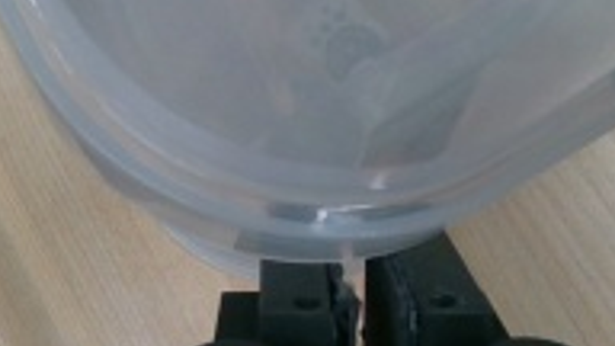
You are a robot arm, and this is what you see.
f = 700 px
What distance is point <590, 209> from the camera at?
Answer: I'd say 0.227 m.
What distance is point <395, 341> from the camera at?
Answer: I'd say 0.082 m.
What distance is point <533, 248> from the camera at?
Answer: I'd say 0.226 m.
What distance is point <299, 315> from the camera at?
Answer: I'd say 0.079 m.
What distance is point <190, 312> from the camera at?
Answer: I'd say 0.231 m.
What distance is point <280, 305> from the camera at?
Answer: I'd say 0.081 m.
